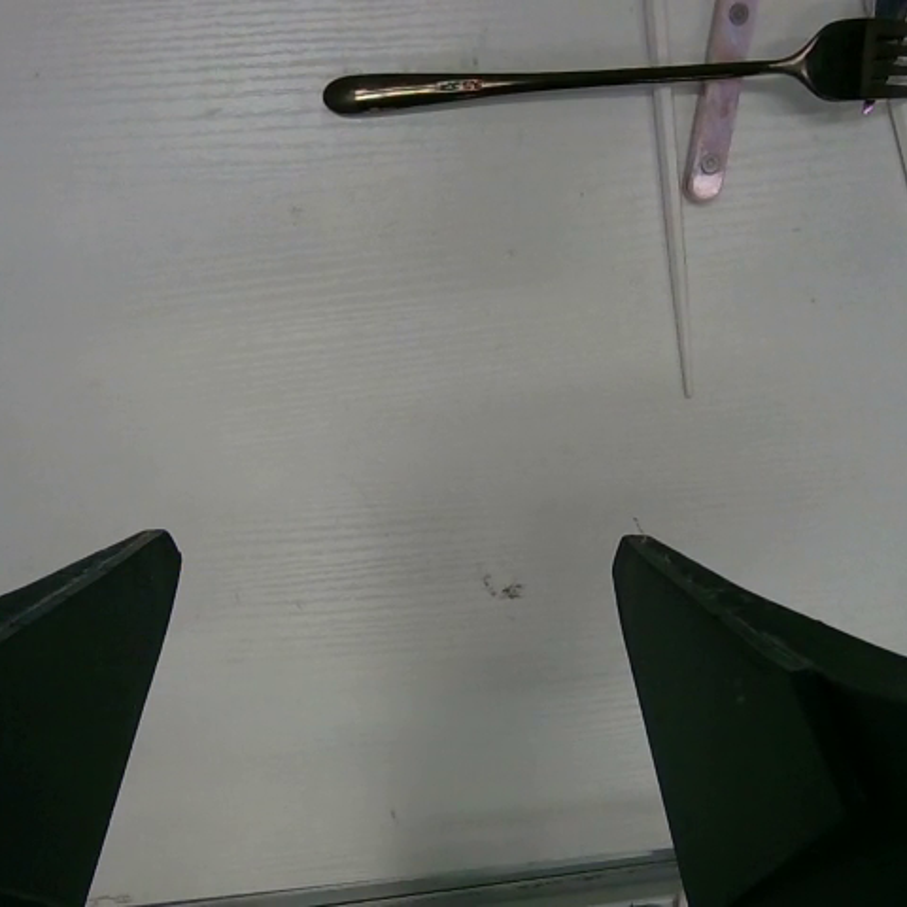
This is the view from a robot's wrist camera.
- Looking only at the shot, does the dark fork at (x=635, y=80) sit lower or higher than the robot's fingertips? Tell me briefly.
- In the shot, the dark fork at (x=635, y=80) appears higher than the robot's fingertips.
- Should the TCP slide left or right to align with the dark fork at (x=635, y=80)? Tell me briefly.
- From what I can see, right.
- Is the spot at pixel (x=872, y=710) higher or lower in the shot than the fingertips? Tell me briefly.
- In the shot, the spot at pixel (x=872, y=710) appears lower than the fingertips.
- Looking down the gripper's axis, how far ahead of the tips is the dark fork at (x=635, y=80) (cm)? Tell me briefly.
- Around 17.0 centimeters to go.
